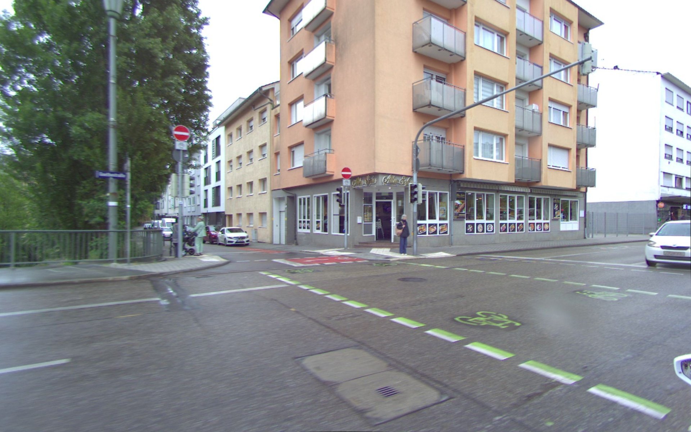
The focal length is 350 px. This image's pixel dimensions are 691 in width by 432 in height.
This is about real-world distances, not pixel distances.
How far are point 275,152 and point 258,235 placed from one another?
707 cm

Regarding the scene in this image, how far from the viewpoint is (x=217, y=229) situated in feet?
96.5

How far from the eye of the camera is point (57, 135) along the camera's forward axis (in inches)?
519

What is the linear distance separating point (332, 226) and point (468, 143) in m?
8.67

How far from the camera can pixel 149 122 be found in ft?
47.5

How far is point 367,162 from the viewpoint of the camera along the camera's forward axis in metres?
16.9

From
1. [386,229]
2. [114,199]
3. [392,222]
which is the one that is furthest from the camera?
[386,229]

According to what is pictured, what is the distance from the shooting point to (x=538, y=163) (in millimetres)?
23185

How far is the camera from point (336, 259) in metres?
12.9

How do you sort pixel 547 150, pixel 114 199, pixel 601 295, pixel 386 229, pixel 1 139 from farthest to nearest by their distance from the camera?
1. pixel 547 150
2. pixel 386 229
3. pixel 1 139
4. pixel 114 199
5. pixel 601 295

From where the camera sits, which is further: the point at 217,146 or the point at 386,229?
the point at 217,146

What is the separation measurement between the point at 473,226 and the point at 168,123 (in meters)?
16.6

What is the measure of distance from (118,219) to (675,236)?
19661 mm

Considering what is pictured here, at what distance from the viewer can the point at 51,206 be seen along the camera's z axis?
13.7 meters

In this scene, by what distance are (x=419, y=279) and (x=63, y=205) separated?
13955 mm

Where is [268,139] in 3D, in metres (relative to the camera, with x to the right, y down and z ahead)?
(-6.30, -6.03, 28.08)

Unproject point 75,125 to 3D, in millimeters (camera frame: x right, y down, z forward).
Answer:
(-9717, -3199, 12624)

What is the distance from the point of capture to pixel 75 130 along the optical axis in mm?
12794

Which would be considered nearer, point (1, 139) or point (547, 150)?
point (1, 139)

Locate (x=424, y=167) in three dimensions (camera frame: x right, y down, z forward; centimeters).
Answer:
(397, -253, 1839)

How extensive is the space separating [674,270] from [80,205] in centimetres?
2042

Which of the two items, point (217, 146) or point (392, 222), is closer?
point (392, 222)

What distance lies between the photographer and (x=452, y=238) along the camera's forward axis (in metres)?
20.1
